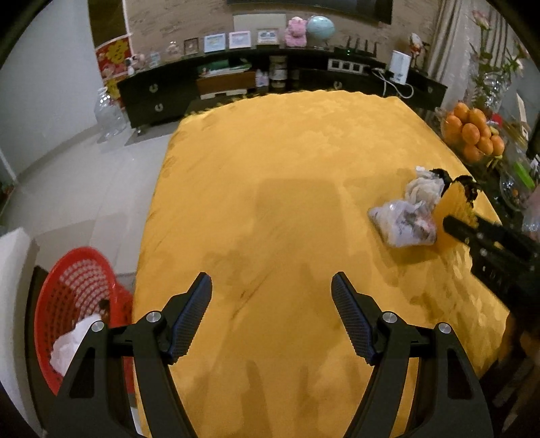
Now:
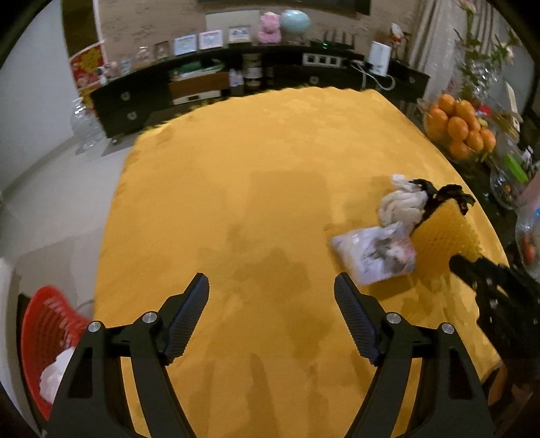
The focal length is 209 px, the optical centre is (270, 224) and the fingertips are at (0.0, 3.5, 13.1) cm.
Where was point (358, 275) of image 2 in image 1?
[393, 236]
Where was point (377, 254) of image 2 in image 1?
[407, 222]
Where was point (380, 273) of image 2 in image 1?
[411, 238]
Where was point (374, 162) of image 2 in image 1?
[399, 157]
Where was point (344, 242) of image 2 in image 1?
[381, 211]
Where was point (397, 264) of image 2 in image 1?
[423, 232]
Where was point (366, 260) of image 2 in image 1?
[400, 225]
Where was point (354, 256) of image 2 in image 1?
[390, 221]
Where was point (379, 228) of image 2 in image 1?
[407, 203]
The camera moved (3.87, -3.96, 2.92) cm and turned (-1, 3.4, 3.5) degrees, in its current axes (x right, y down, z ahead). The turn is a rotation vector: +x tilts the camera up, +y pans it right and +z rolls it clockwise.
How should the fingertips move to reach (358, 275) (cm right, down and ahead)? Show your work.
Same point in image 1: (393, 236)
Lens distortion: large, but it mostly cancels out here
Corrected for the turn = (393, 236) rotated by (1, -3.4, -3.5) degrees = (377, 225)
Shift in y = 225 - 275 = -50 px
Pixels from centre = 225 - 224 = 1 px
Depth = (focal length × move down - pixels from centre × move ahead) / shift = (209 × (-3.96) - 1 × 2.92) / (-50) = (-827.64 - 2.92) / (-50) = -830.56 / (-50) = 16.6 cm
Right of the camera ≈ 7.6 cm
Down from the camera ≈ 4.5 cm
From the fingertips = (right, down, depth) - fingertips = (7.6, 4.5, 16.6) - (0.0, 3.5, 13.1) = (7.6, 1.0, 3.5) cm
Between the fingers? no
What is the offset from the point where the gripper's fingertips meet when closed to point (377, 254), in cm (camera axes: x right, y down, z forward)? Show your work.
Same point in image 1: (407, 222)
Lens distortion: too large to triangulate
Depth ≈ 16.2 cm
Right of the camera ≈ 9.2 cm
Down from the camera ≈ 2.7 cm
From the fingertips = (right, down, depth) - fingertips = (9.2, 2.7, 16.2) - (0.0, 3.5, 13.1) = (9.2, -0.8, 3.1) cm
Between the fingers? no
